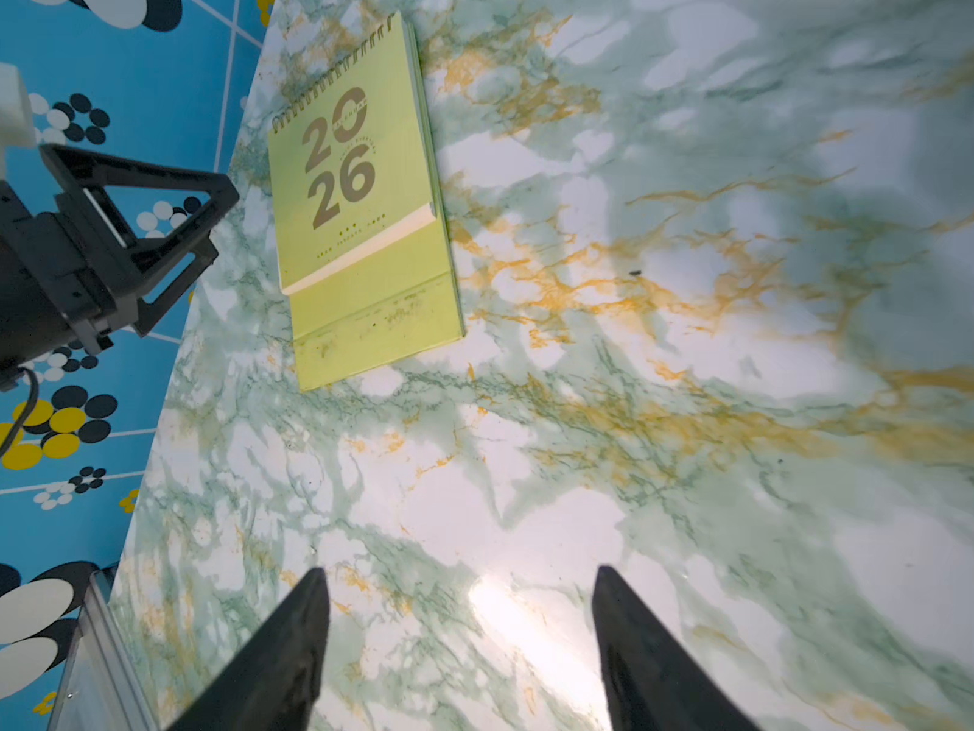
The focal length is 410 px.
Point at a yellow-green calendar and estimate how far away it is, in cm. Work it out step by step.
Pixel: (363, 247)
Edge pixels: (332, 68), (382, 364)
Apparent size = sqrt((382 - 332)**2 + (364 - 68)**2) = 300 px
Real size ~ 22.1 cm
Depth = focal length * real size / apparent size = 410 * 22.1 / 300 = 30.2 cm
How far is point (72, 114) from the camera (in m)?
0.356
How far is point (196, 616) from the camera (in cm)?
37.2
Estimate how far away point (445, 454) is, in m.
0.240
